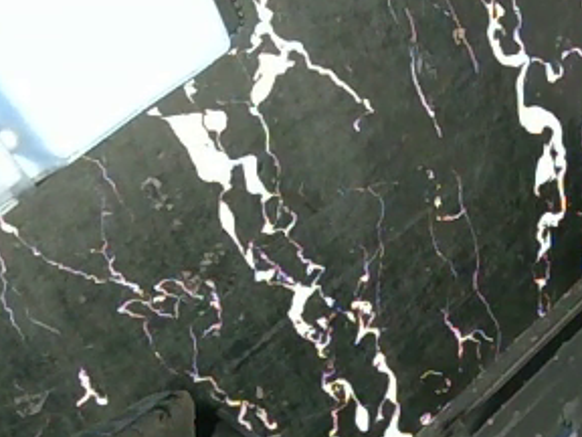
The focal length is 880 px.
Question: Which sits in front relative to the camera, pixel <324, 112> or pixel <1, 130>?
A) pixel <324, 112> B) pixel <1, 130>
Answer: B) pixel <1, 130>

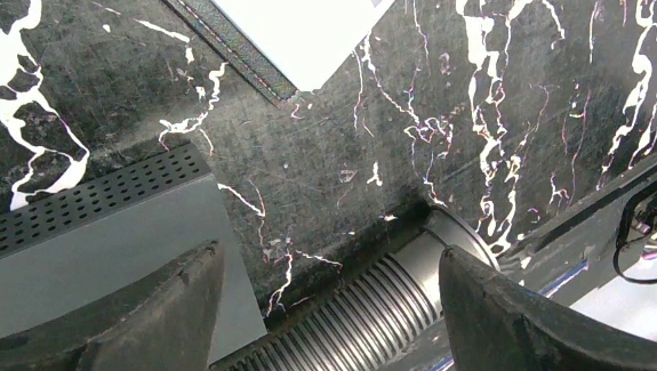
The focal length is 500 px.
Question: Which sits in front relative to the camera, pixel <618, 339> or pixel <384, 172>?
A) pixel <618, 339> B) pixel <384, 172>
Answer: A) pixel <618, 339>

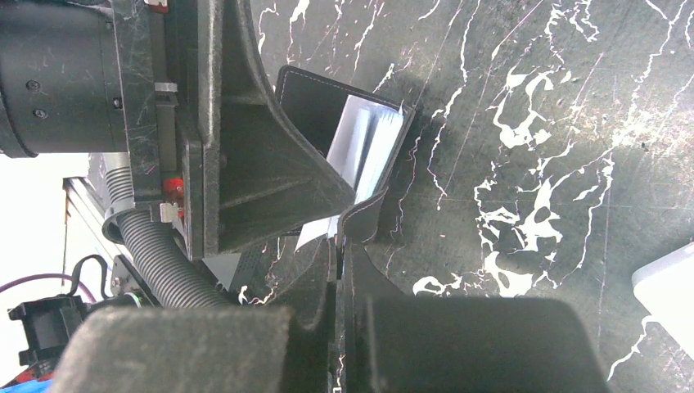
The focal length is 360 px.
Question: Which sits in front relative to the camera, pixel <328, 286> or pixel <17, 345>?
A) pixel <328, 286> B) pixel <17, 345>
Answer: A) pixel <328, 286>

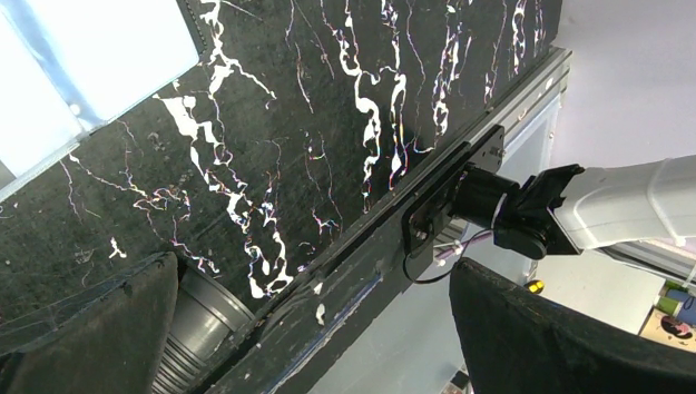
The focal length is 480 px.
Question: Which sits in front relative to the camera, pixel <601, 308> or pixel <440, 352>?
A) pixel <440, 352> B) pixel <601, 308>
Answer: A) pixel <440, 352>

